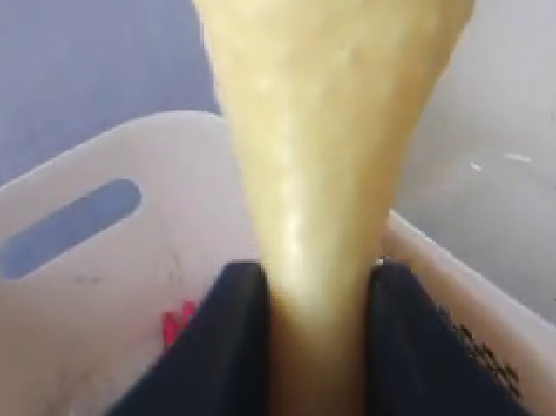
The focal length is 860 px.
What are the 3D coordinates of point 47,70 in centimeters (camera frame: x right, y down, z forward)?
(-15.0, -9.0, 55.9)

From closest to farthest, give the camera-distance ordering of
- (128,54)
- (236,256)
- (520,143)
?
(236,256), (520,143), (128,54)

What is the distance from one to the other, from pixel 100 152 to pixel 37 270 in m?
0.07

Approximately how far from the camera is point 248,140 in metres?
0.12

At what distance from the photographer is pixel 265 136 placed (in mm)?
114

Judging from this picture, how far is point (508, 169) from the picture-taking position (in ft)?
1.80

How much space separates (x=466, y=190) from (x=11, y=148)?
302 millimetres

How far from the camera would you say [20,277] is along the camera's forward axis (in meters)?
0.47

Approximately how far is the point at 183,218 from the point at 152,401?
0.39 m

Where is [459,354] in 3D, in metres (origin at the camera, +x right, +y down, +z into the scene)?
(0.019, 0.015, 0.093)

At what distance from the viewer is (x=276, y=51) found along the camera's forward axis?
0.11m

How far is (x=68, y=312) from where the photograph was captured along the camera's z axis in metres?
0.47

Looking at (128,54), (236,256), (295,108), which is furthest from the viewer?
(128,54)

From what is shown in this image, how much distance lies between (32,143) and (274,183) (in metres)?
0.50

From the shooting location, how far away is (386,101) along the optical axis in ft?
0.37

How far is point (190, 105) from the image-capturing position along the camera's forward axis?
64.3 cm

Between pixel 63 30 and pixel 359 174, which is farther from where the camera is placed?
pixel 63 30

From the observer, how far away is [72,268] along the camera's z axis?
1.502 ft

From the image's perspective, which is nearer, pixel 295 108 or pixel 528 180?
pixel 295 108

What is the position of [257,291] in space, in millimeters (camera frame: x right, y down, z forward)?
(-3, 10, 108)

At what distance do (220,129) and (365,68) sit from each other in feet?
1.02

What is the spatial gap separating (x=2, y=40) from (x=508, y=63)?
309mm

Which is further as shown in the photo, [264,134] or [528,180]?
[528,180]
